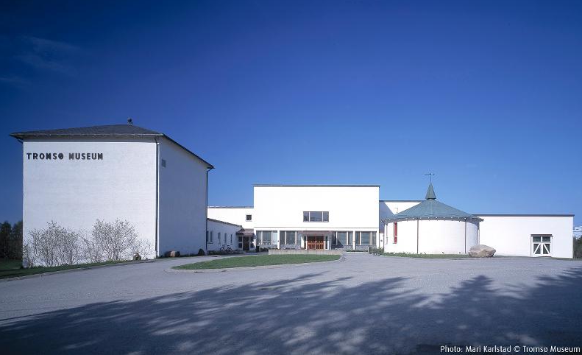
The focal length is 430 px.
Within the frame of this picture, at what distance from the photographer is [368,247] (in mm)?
48138

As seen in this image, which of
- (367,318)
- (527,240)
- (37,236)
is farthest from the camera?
(527,240)

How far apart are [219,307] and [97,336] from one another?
8.76ft

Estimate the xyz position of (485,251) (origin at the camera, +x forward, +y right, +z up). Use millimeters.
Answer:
(27610, 12595, -4781)

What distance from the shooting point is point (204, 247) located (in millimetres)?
41308

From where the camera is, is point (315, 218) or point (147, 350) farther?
point (315, 218)

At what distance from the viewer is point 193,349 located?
5.87 m

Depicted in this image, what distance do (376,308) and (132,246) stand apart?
25.1 metres

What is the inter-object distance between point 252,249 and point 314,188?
1285 centimetres

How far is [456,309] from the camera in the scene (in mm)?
8157

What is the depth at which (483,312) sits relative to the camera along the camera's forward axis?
7.89 meters

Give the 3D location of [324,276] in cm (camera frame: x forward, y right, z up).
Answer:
(1469, 116, -340)

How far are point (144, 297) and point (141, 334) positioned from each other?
4122 mm

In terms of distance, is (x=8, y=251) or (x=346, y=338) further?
(x=8, y=251)

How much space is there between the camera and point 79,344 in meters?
6.29

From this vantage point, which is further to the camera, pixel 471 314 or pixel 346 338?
pixel 471 314

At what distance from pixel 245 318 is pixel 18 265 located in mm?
35118

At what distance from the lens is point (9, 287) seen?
44.7 ft

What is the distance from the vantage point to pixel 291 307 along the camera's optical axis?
8720mm

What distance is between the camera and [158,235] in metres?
30.4

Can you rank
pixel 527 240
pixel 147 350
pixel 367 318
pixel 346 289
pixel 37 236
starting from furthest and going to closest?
pixel 527 240 → pixel 37 236 → pixel 346 289 → pixel 367 318 → pixel 147 350

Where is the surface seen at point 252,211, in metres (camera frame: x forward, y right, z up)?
(66.71, -6.07, -5.23)

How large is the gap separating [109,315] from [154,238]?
75.3 feet
